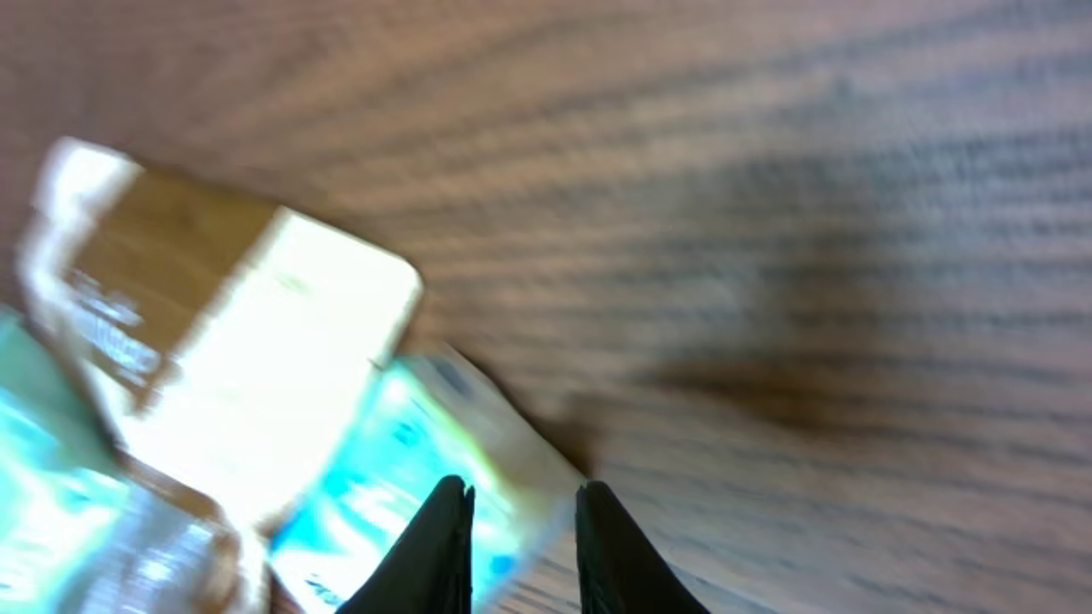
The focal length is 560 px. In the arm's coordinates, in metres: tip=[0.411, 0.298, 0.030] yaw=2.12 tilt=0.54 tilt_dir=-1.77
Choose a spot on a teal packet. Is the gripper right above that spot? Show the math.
Teal packet: at (437, 427)
Spot straight below the gripper: (608, 441)
Error right in the picture ≈ -0.031 m
Error up in the picture ≈ 0.006 m
Picture right, in the arm's axes = (cos(yaw), sin(yaw)) = (cos(2.12), sin(2.12)) = (-0.522, 0.853)
Picture up, in the arm's axes = (-sin(yaw), cos(yaw)) = (-0.853, -0.522)
Move = error right × picture right + error up × picture up = -0.031 × (-0.522, 0.853) + 0.006 × (-0.853, -0.522) = (0.011, -0.030) m
Goal = tip + move = (0.411, 0.298) + (0.011, -0.030) = (0.422, 0.268) m
Distance to move = √(0.011² + (-0.030)²) = 0.032 m
Lined up (within 0.02 m)? 0.032 ≥ 0.02, so no
